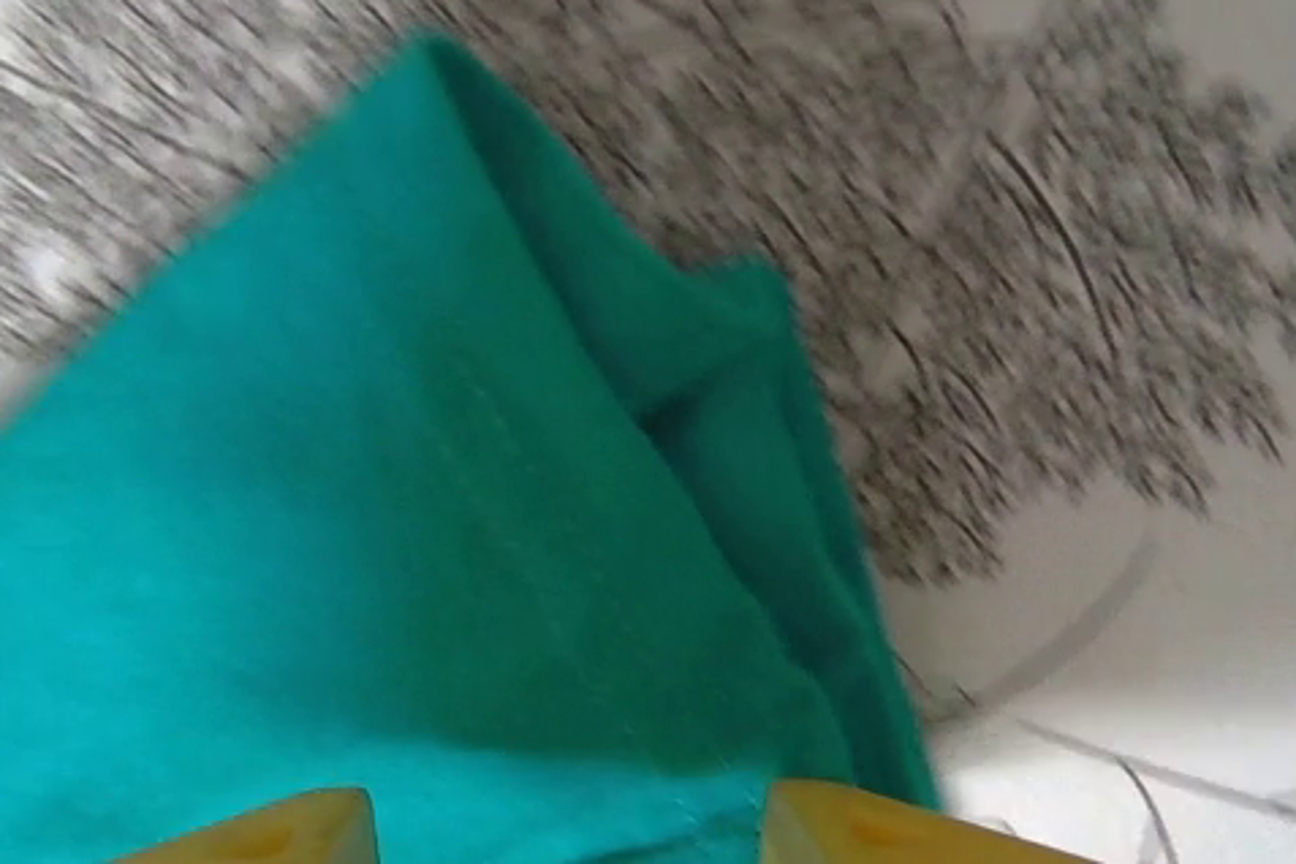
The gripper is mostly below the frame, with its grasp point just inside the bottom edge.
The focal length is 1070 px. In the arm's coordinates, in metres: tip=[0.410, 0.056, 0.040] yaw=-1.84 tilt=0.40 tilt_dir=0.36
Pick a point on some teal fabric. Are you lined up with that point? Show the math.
Teal fabric: pixel (436, 504)
Where the gripper would land: (610, 746)
Error right in the picture ≈ -0.018 m
Error up in the picture ≈ 0.025 m
Picture right, in the arm's axes = (cos(yaw), sin(yaw)) = (cos(-1.84), sin(-1.84)) = (-0.266, -0.964)
Picture up, in the arm's axes = (-sin(yaw), cos(yaw)) = (0.964, -0.266)
Move = error right × picture right + error up × picture up = -0.018 × (-0.266, -0.964) + 0.025 × (0.964, -0.266) = (0.029, 0.011) m
Goal = tip + move = (0.410, 0.056) + (0.029, 0.011) = (0.439, 0.067) m
Length of the move = √(0.029² + 0.011²) = 0.031 m
Lined up (within 0.02 m)? 0.031 ≥ 0.02, so no
